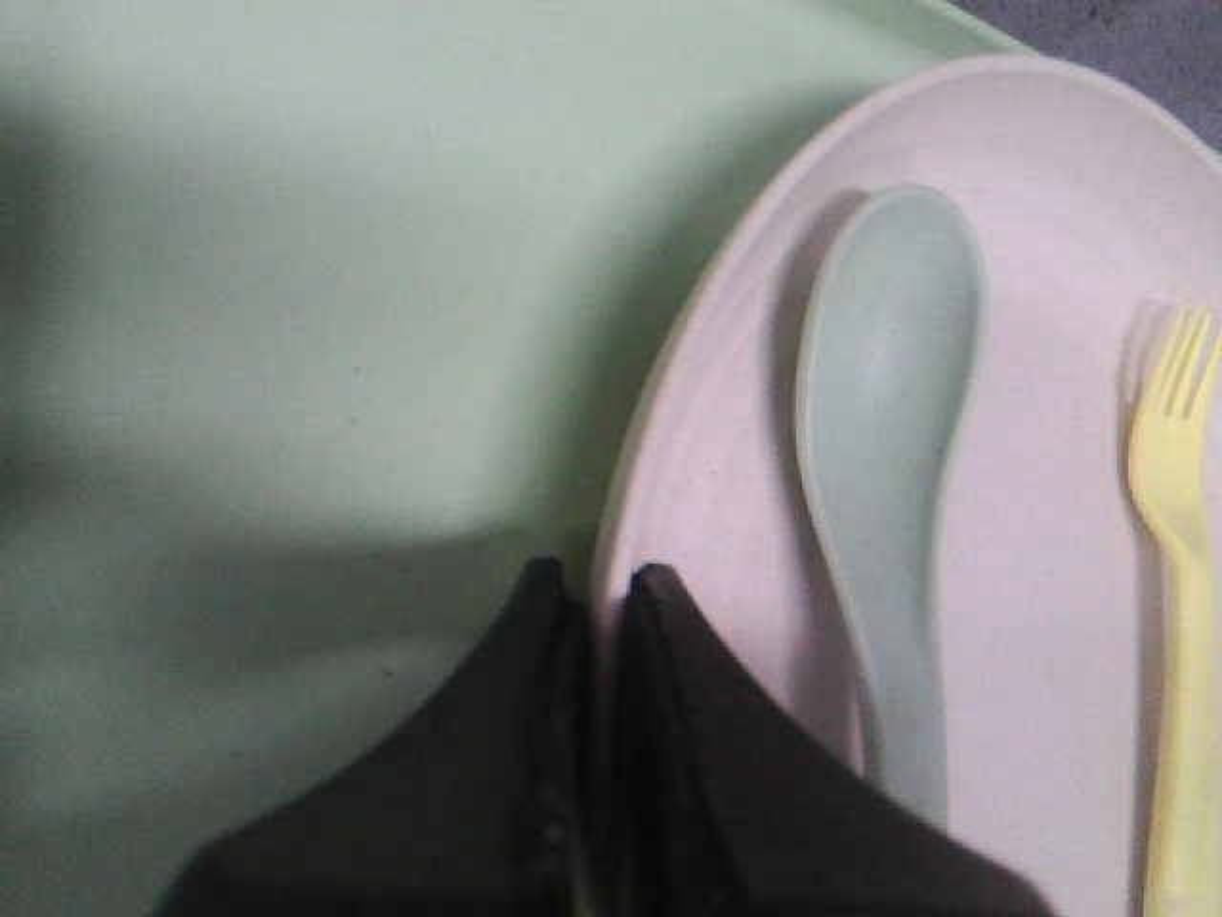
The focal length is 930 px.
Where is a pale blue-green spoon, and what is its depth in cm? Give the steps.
Location: (890, 478)
Opposite edges: (863, 701), (901, 187)
Span in the image = √((901 − 863)² + (701 − 187)²) = 515 px
True span ≈ 8.9 cm
Depth = focal length × true span ÷ span in the image = 930 × 8.9 ÷ 515 = 16.1 cm
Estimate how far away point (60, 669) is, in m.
0.099
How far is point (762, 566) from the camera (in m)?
0.154
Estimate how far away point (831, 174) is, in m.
0.160
